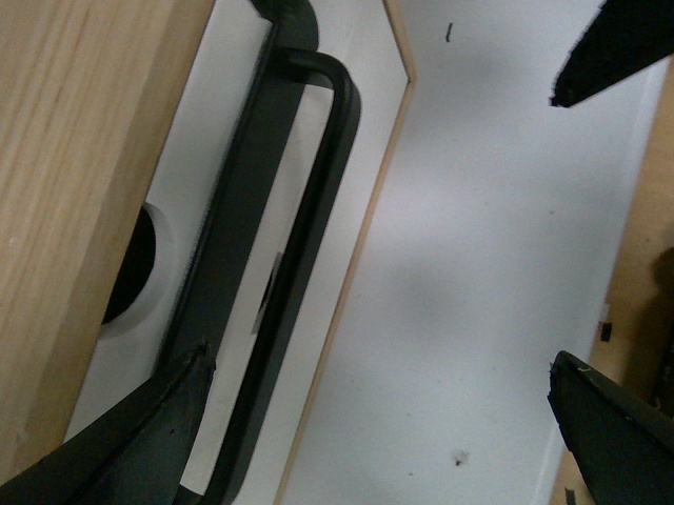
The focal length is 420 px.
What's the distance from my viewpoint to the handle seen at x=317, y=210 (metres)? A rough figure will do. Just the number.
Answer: 0.14
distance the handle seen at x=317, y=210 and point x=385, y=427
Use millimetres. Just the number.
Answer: 187
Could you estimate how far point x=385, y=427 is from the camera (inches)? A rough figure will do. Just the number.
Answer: 11
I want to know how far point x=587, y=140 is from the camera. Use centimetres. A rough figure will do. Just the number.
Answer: 26
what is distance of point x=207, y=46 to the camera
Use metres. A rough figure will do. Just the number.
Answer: 0.12
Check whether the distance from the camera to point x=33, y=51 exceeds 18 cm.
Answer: No
